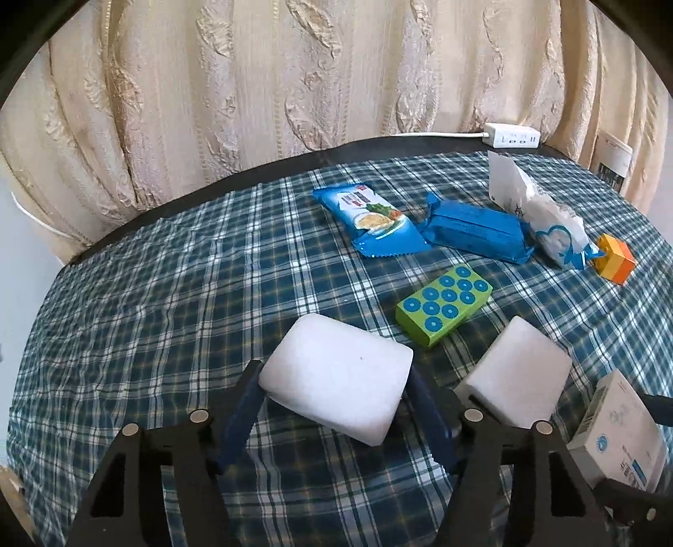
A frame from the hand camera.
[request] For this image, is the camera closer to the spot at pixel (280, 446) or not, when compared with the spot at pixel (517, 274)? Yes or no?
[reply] yes
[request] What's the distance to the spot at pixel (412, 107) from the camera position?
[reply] 0.325 metres
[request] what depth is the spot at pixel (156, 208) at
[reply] 0.329 metres
